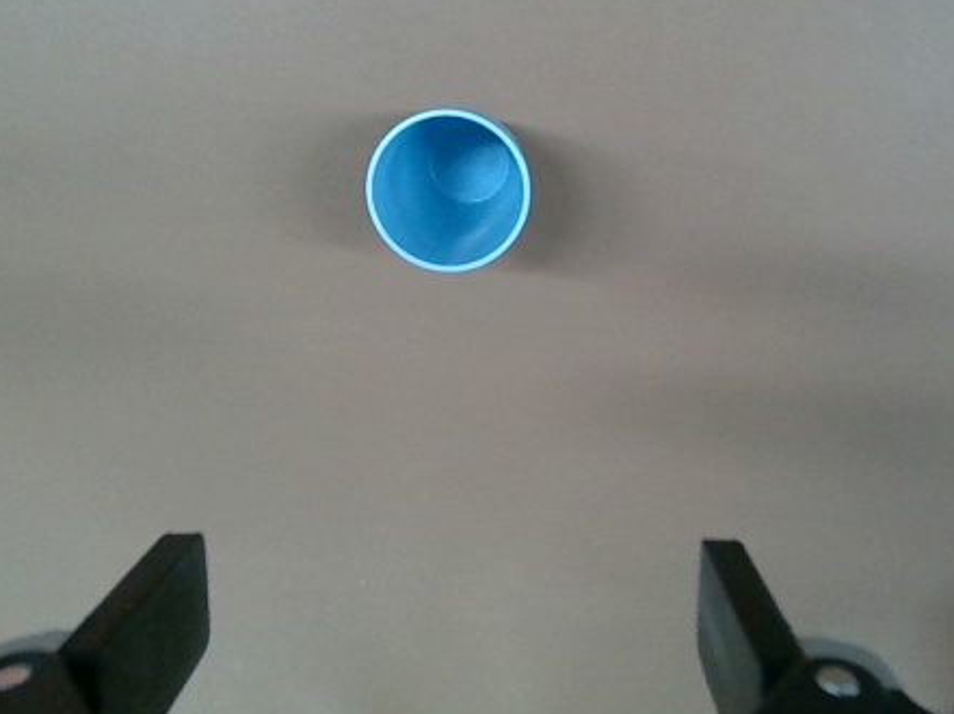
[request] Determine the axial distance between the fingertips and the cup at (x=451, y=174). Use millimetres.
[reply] 347 millimetres
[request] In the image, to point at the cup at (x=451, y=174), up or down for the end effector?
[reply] up
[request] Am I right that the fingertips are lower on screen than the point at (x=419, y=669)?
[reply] no
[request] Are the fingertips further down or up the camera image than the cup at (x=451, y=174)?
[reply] down
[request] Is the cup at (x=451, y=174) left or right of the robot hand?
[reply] left
